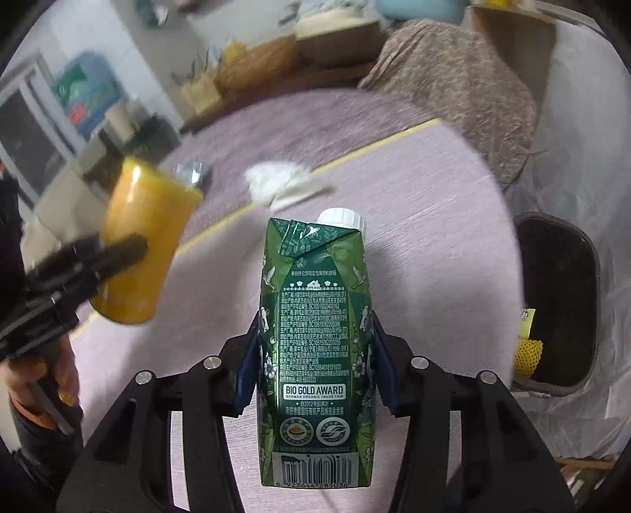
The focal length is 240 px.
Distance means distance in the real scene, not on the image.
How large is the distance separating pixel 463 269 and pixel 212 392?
174mm

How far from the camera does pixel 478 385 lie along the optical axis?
0.06 meters

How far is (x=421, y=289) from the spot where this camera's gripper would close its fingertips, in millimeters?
82

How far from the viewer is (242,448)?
0.13 meters

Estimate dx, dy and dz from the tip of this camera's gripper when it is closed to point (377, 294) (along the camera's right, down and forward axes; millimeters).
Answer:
(43, -8, 41)

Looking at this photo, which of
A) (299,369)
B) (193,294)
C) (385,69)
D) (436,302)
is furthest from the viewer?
(385,69)

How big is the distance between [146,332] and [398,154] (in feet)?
1.17

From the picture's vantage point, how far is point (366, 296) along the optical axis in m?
0.10

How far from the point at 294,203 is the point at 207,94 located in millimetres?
958

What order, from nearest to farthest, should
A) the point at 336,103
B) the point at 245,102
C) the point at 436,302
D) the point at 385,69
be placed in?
the point at 436,302, the point at 336,103, the point at 385,69, the point at 245,102

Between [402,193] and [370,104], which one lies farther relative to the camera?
[370,104]

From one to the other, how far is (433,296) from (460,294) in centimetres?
2.1

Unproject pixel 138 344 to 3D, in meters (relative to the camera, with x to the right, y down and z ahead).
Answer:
(-0.210, 0.106, 0.216)

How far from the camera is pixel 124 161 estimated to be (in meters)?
0.12

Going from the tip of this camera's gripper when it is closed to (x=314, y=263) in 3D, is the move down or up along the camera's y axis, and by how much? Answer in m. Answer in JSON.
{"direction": "up", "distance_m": 0.033}

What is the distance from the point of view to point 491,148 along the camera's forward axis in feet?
1.97

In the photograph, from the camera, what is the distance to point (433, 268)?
0.545ft

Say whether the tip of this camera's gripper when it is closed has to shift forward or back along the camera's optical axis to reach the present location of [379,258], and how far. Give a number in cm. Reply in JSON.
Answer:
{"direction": "forward", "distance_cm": 5.6}

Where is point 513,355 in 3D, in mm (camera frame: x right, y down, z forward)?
(133, 68, 112)

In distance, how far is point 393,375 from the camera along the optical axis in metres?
0.07

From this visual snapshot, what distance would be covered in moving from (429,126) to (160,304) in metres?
0.40

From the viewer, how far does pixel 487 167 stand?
7.87 inches

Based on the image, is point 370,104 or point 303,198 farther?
point 370,104

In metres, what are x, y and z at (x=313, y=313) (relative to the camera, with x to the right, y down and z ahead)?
(-0.001, 0.022, 0.090)

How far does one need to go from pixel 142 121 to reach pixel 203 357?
1.08 meters

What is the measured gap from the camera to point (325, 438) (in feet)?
0.23

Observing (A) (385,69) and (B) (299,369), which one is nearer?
(B) (299,369)
